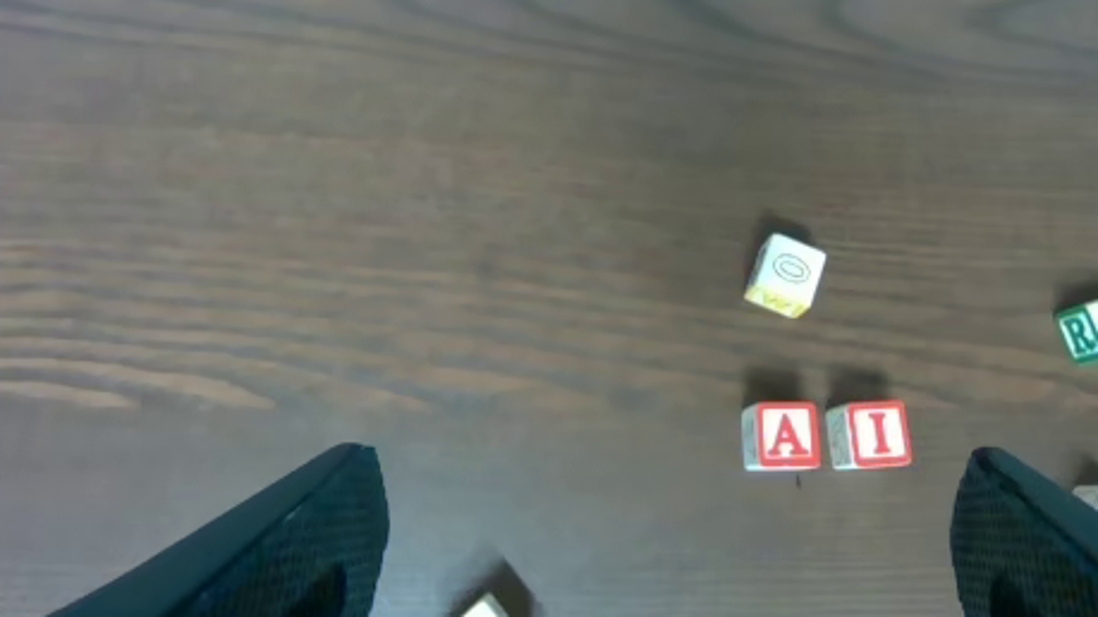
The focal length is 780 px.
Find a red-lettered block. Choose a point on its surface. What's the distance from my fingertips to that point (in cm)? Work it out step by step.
Where the fingertips would meet: at (656, 488), depth ≈ 9.5 cm
Red-lettered block: at (783, 448), depth ≈ 36.3 cm
Ahead = object depth − fingertip depth = 36.3 − 9.5 = 26.8 cm
Right of the fingertips ≈ 5.7 cm
Down from the fingertips ≈ 7.6 cm
Straight-line distance = √(ahead² + right² + down²) = √(26.8² + 5.7² + 7.6²) = 28.4 cm
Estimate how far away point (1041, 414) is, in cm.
41.8
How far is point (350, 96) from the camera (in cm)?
42.5
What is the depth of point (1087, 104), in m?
0.494
